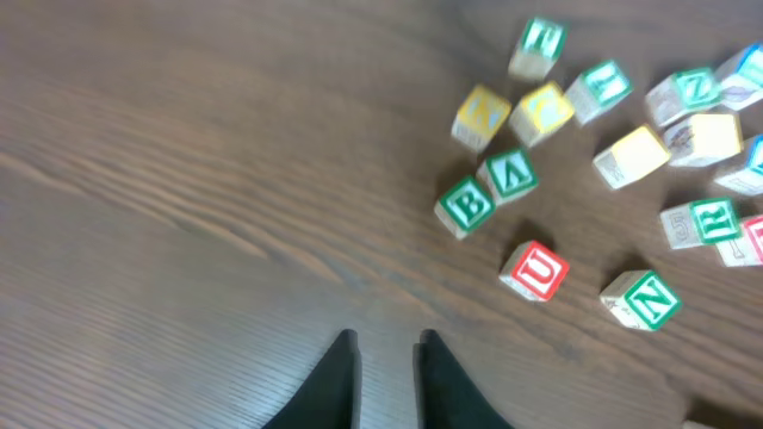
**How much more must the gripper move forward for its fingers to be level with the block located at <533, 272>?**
The block located at <533, 272> is 15 centimetres ahead.

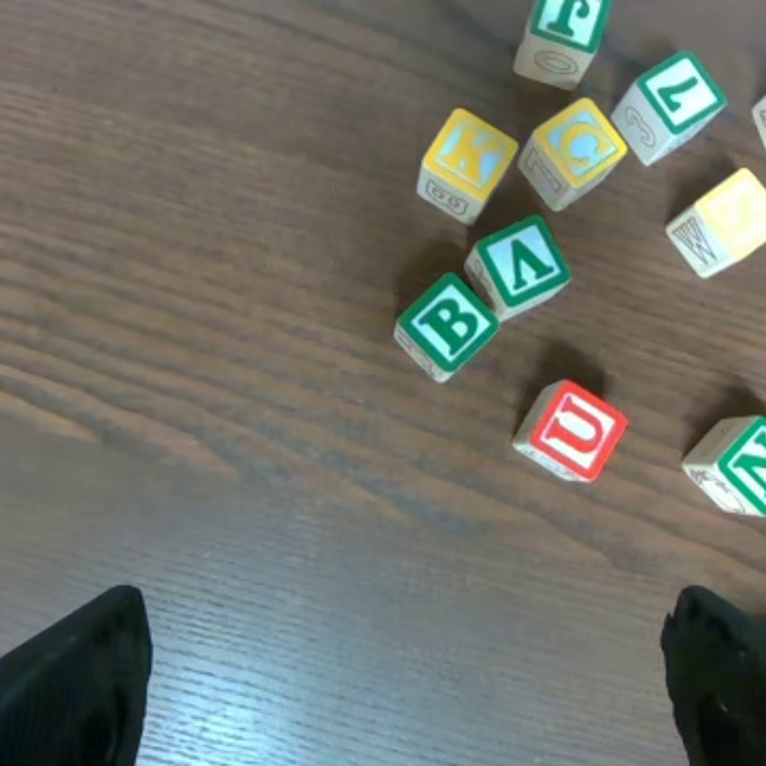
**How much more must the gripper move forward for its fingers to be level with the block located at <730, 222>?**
The block located at <730, 222> is 21 centimetres ahead.

